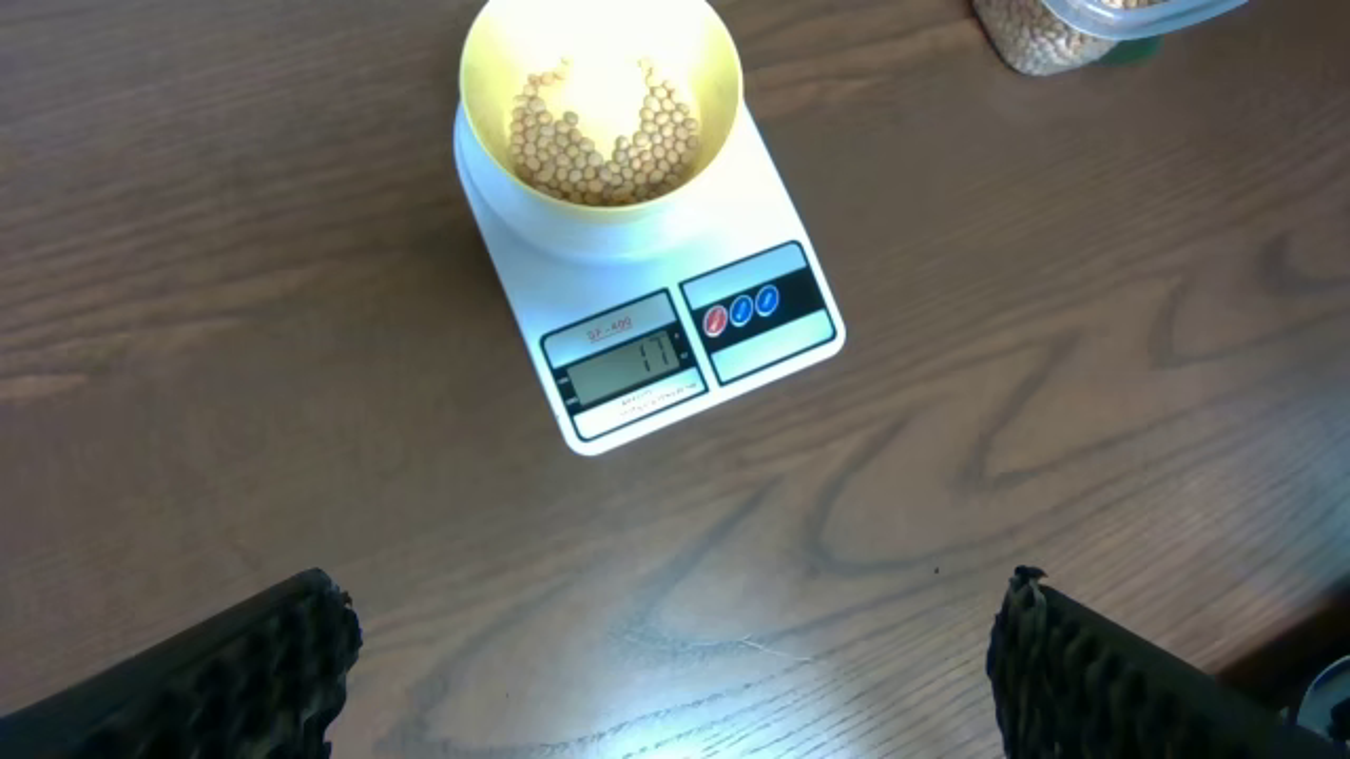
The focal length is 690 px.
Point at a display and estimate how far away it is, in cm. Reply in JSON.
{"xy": [644, 359], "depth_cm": 33.3}
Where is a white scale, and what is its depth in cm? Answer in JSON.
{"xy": [671, 304], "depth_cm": 33.7}
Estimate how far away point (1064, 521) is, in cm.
36.0
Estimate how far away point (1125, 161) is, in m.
0.407
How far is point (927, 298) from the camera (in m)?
0.376
